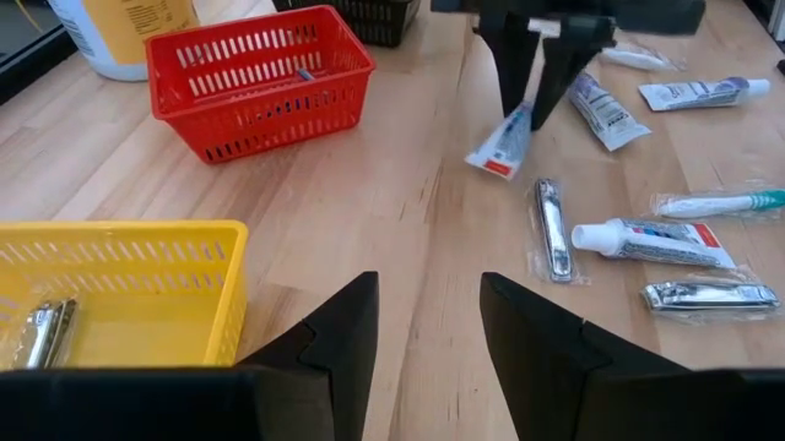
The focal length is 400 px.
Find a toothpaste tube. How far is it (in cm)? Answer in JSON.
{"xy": [617, 129], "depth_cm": 31.6}
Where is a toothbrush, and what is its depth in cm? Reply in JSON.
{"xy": [693, 207], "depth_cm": 27.1}
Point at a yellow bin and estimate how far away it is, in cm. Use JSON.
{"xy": [149, 273], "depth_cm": 21.9}
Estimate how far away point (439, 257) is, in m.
0.25
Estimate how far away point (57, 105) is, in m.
0.35
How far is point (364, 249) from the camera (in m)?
0.26
